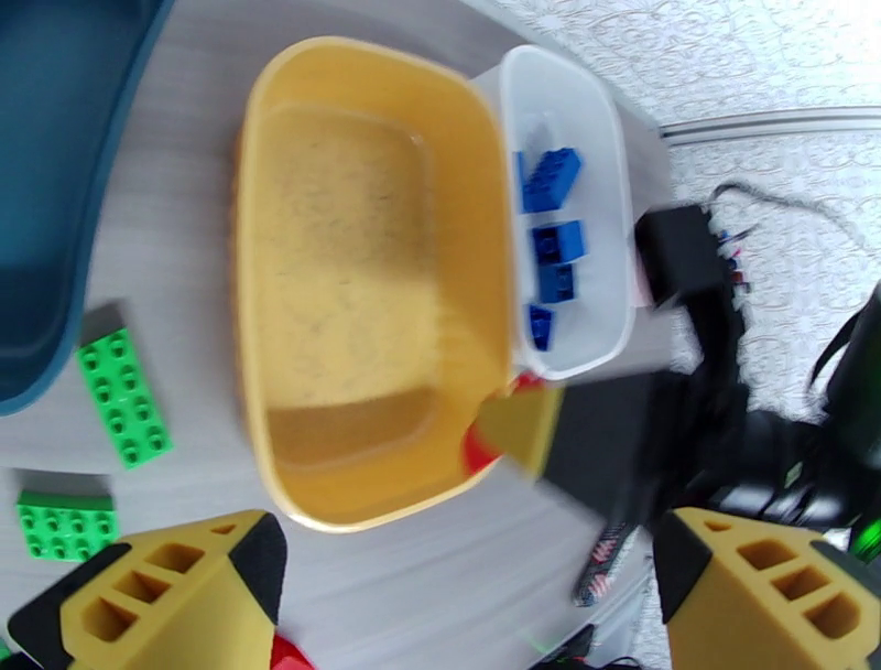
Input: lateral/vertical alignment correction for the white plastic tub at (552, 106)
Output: I'd say 8.8cm to the right and 8.6cm up.
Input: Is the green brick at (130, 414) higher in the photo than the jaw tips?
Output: Yep.
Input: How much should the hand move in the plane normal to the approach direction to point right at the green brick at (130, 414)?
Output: It's 15.6cm to the left and 3.3cm down in the gripper's frame.
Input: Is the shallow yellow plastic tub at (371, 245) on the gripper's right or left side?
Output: My answer: left.
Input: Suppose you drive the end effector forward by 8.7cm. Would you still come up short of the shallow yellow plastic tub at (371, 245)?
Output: yep
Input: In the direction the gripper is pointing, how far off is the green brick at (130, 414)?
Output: Approximately 7.8cm.
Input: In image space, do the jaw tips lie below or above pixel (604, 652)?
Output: In the 2D image, the jaw tips are above pixel (604, 652).
